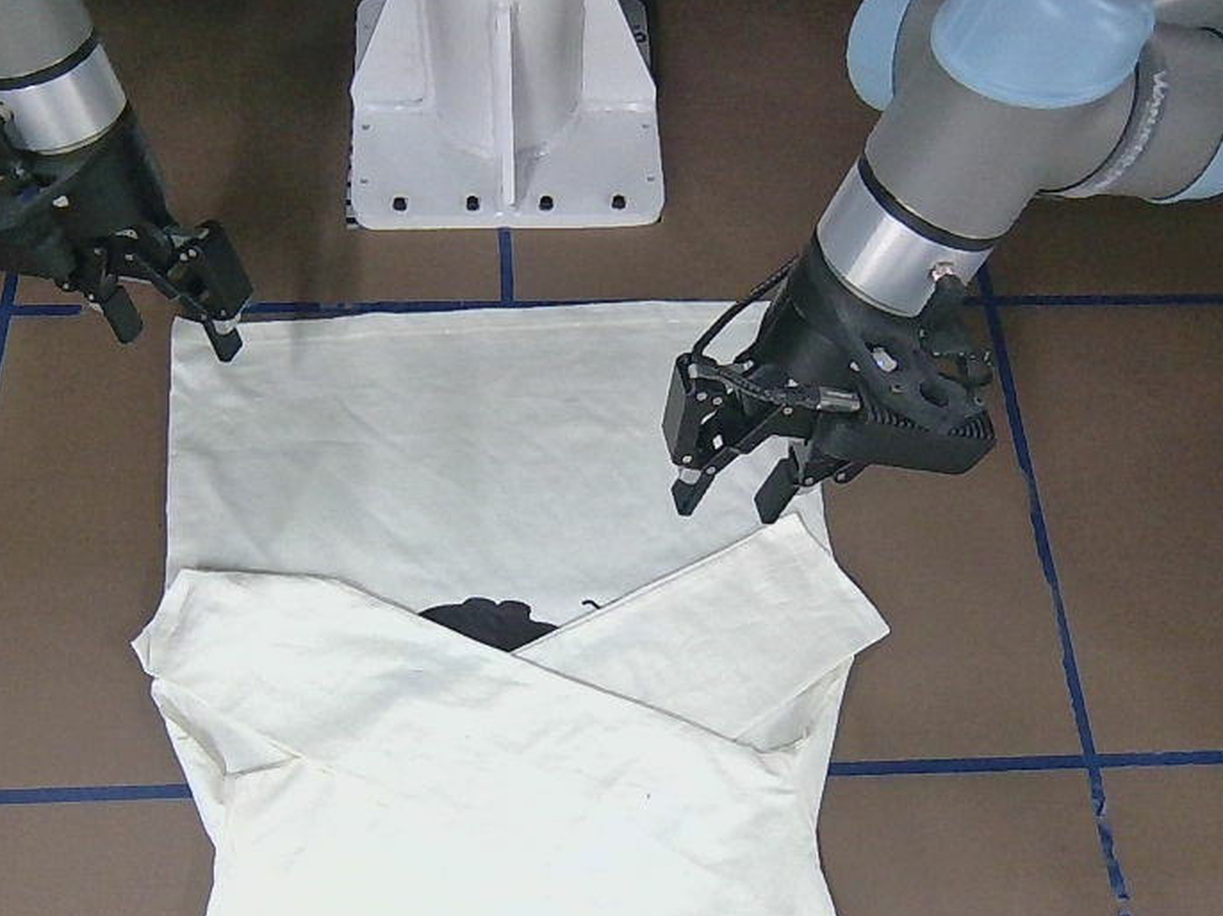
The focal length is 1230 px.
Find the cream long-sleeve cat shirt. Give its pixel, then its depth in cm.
(501, 818), 81.6 cm
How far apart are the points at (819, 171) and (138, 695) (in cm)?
71.1
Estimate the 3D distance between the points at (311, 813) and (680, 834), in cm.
24.4
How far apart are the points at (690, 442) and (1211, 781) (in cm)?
47.3
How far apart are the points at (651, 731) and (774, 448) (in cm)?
25.9
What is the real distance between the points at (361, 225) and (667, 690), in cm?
47.4
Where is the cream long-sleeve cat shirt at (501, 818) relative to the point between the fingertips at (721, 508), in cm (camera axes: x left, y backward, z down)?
13.7, -8.8, 19.8
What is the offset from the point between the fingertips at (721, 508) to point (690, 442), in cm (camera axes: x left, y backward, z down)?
2.3, 7.1, -2.9
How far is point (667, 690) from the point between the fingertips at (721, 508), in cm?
18.1
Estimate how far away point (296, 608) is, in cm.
86.7
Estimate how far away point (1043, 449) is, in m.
0.966
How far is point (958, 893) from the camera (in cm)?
81.5
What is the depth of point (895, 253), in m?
0.543
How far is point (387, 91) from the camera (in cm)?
104.9
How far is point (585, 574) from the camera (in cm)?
89.4
